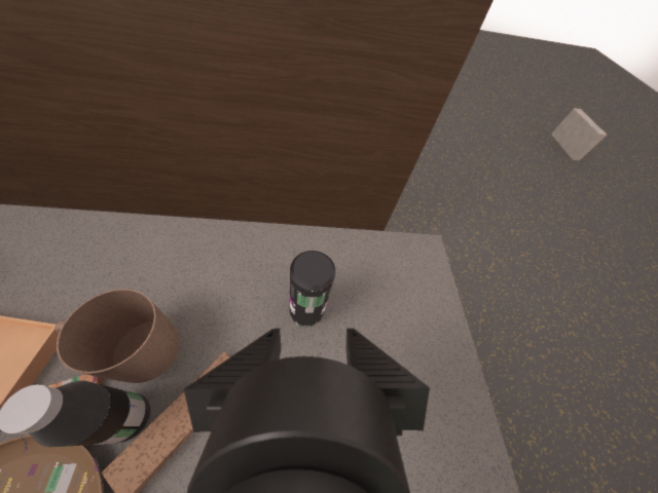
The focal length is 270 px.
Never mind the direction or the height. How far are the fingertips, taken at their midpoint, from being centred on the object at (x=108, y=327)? roughly 21.0 centimetres
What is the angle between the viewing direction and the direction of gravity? roughly 35°
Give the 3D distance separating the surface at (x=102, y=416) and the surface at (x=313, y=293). roughly 21.8 centimetres
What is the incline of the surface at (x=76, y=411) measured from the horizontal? roughly 69°
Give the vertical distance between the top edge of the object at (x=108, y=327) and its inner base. roughly 9.3 centimetres
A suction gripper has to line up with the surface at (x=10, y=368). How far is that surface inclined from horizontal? roughly 0°
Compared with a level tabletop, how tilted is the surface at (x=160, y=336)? roughly 88°
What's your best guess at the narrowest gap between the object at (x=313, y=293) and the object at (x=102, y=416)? roughly 19.7 centimetres
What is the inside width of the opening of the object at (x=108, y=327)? roughly 8.5 centimetres
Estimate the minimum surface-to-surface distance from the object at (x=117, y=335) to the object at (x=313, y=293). roughly 14.9 centimetres
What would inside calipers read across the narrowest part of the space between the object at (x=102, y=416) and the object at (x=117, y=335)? roughly 0.8 centimetres
